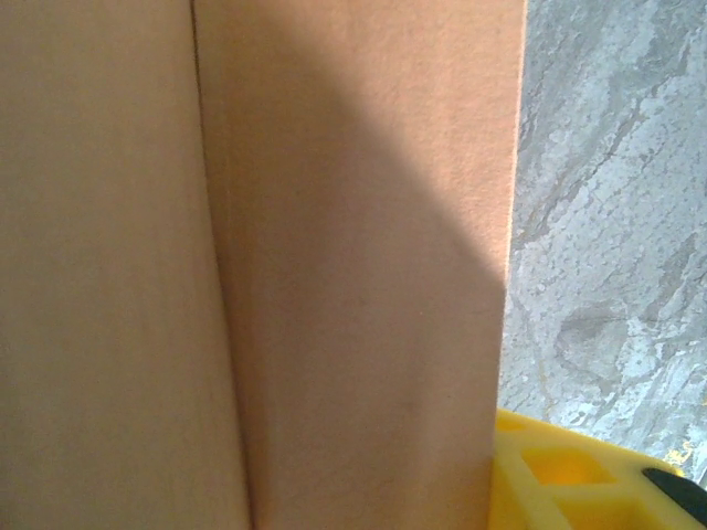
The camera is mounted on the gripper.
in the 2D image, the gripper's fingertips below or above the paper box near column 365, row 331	below
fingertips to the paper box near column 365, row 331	1.8 in
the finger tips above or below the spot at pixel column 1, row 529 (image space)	above
